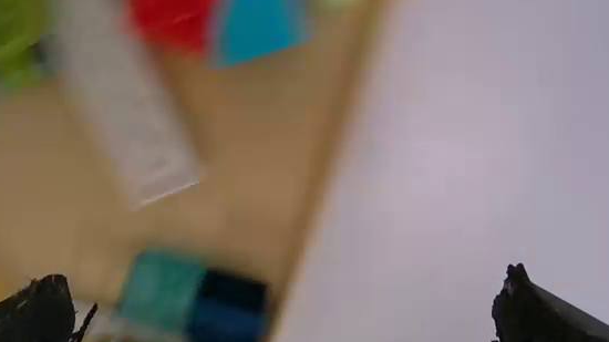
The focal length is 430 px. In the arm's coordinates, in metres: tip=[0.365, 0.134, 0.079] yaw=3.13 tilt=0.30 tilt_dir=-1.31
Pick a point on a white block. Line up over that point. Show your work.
White block: pixel (127, 86)
Where the gripper would land: (299, 182)
Gap right in the image ≈ -0.070 m
Gap up in the image ≈ 0.044 m
Image right, in the arm's axes = (cos(yaw), sin(yaw)) = (cos(3.13), sin(3.13)) = (-1.000, 0.012)
Image up, in the arm's axes = (-sin(yaw), cos(yaw)) = (-0.012, -1.000)
Move = gap right * image right + gap up * image up = -0.070 * (-1.000, 0.012) + 0.044 * (-0.012, -1.000) = (0.069, -0.045) m
New position = tip + move = (0.365, 0.134) + (0.069, -0.045) = (0.434, 0.089) m
Distance to move = sqrt(0.069^2 + (-0.045)^2) = 0.082 m
Already lined up (within 0.02 m)? 0.082 >= 0.02, so no
